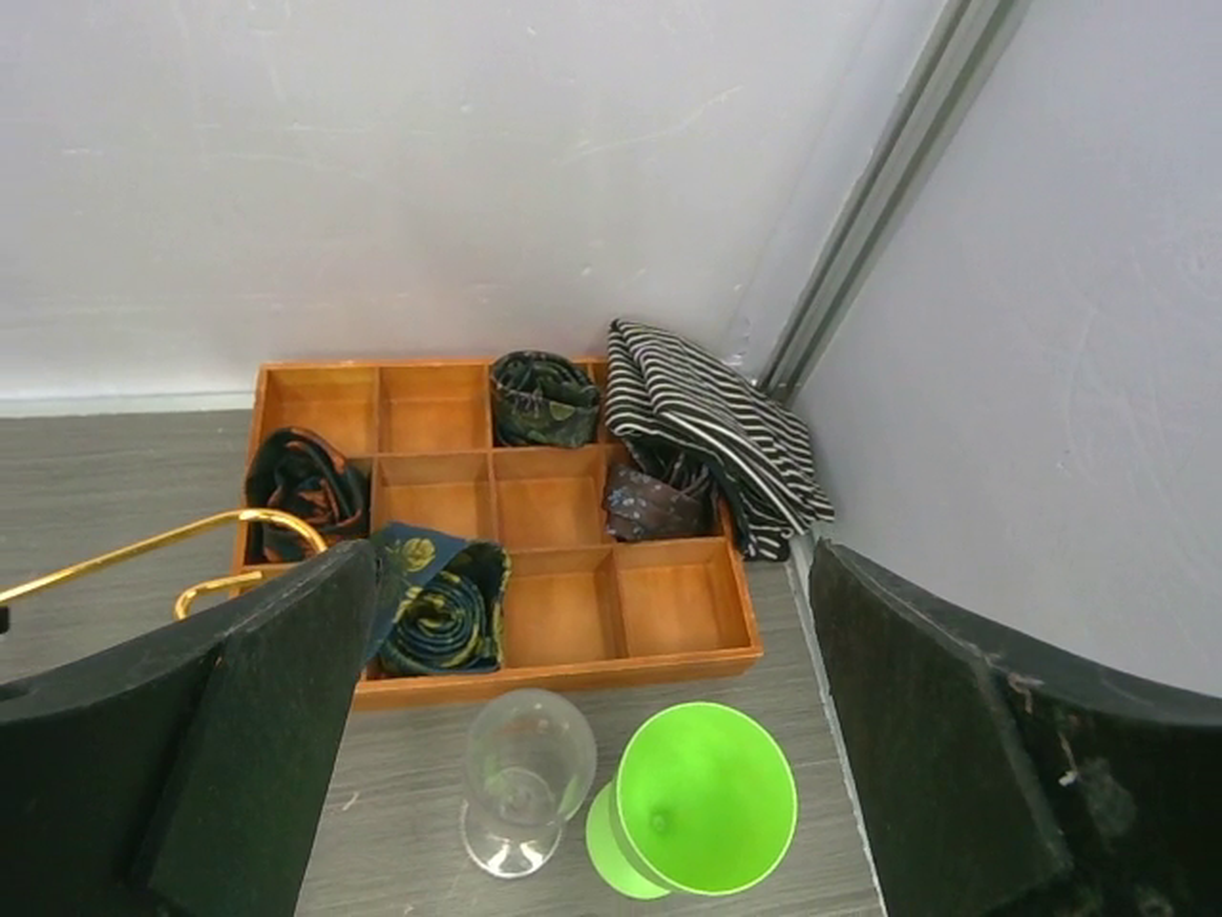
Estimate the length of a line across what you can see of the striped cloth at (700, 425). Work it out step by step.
True size ≈ 21.9 cm
Opposite edges: (607, 346), (812, 521)
Size in the image = √((812 - 607)² + (521 - 346)²) = 270 px
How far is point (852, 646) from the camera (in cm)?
12.5
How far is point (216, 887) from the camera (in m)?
0.090
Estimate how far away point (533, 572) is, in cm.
54.6
